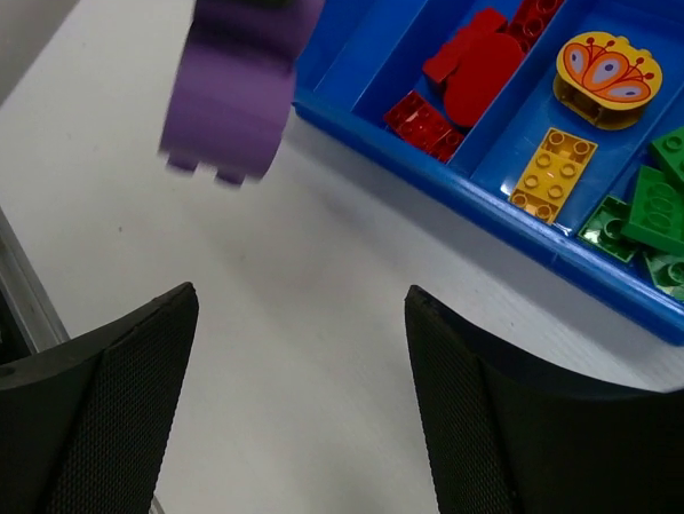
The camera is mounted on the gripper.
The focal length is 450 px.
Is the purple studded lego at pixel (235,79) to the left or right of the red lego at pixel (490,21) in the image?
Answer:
left
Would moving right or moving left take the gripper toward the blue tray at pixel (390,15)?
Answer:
right
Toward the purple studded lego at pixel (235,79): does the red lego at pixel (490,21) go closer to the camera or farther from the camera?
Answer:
closer
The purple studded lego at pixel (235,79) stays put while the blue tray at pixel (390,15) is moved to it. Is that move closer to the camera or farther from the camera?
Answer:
closer
